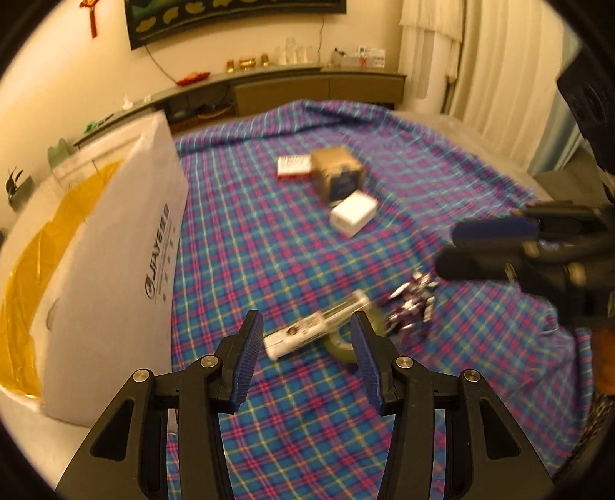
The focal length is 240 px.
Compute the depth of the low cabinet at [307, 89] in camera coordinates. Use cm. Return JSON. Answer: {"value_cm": 116.2}
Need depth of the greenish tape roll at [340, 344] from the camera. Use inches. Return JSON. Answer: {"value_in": 6.2}
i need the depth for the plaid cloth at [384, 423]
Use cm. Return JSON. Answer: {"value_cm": 12.6}
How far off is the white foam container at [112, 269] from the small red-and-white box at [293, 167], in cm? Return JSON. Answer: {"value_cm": 24.1}
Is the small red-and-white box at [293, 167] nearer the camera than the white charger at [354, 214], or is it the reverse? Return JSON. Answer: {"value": "white charger"}
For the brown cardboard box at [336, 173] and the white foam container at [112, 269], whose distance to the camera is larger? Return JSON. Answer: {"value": "brown cardboard box"}
